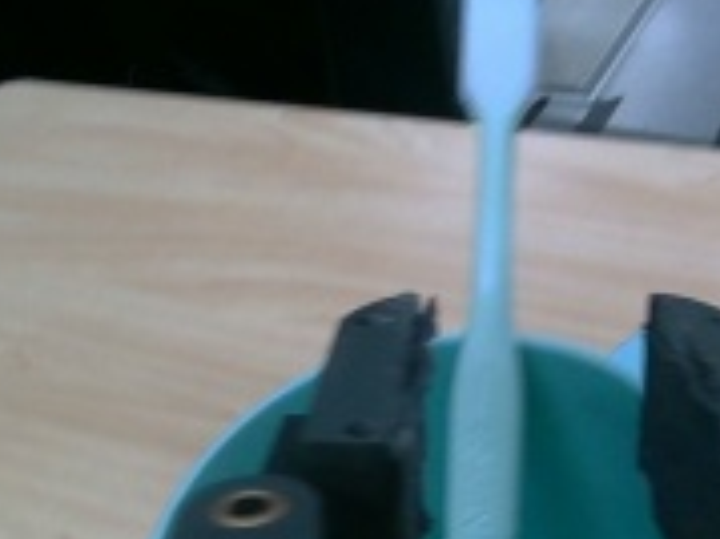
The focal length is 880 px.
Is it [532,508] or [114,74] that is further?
[114,74]

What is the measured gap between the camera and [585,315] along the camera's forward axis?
29.2 centimetres

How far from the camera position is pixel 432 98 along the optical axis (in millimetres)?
1607

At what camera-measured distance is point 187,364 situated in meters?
0.316

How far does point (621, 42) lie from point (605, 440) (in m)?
1.834

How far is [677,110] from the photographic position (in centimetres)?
158.2

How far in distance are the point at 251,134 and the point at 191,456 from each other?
20.3 centimetres

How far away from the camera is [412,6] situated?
4.856ft

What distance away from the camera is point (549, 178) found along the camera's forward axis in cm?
36.1

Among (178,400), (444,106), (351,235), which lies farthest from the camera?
(444,106)

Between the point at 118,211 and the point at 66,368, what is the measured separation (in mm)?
100

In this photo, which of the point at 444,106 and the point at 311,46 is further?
the point at 444,106

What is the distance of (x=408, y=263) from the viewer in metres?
0.336

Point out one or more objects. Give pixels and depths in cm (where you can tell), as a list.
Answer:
- teal cup (581, 504): 16.1 cm
- toothbrush (488, 243)

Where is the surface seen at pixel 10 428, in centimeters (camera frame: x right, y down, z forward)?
(-11.8, 5.5, 31.0)

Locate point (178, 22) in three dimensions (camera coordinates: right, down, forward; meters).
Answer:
(-0.285, -0.396, 1.476)

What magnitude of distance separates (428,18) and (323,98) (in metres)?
0.251

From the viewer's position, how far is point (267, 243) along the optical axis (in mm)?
366
